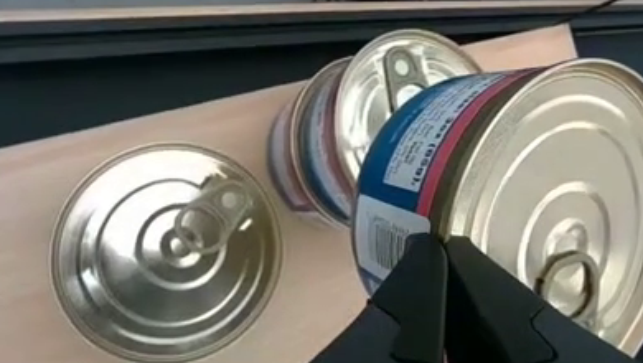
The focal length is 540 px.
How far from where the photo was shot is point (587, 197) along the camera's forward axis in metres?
0.131

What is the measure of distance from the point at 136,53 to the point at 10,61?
0.175 ft

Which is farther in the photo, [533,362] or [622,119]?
[622,119]

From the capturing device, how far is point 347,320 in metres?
0.291

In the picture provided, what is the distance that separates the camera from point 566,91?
0.395 feet

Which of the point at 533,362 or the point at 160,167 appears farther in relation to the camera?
the point at 160,167

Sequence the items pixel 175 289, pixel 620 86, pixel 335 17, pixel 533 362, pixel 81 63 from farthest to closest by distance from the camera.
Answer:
pixel 335 17, pixel 81 63, pixel 175 289, pixel 620 86, pixel 533 362

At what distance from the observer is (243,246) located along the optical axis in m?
0.232

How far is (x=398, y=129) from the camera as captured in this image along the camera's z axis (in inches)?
5.31

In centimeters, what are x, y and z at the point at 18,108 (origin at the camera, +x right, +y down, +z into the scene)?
(-14.1, -3.5, 27.1)

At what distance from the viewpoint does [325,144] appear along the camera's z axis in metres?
0.220

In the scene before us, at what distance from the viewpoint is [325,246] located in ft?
0.957

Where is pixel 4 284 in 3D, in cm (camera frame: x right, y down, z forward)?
(-12.4, 4.1, 22.8)

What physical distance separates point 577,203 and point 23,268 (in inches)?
8.35

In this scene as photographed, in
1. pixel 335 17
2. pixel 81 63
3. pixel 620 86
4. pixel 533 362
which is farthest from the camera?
pixel 335 17

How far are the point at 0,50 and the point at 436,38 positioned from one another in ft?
0.648

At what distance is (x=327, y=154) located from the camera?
22.1cm

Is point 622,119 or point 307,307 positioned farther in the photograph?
point 307,307

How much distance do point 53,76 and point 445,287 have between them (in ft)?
0.836

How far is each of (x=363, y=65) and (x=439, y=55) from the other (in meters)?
0.040

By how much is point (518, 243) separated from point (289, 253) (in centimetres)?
17.3

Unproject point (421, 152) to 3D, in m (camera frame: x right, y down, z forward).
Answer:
(0.023, -0.007, 0.122)

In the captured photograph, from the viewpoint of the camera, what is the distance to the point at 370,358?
0.199ft
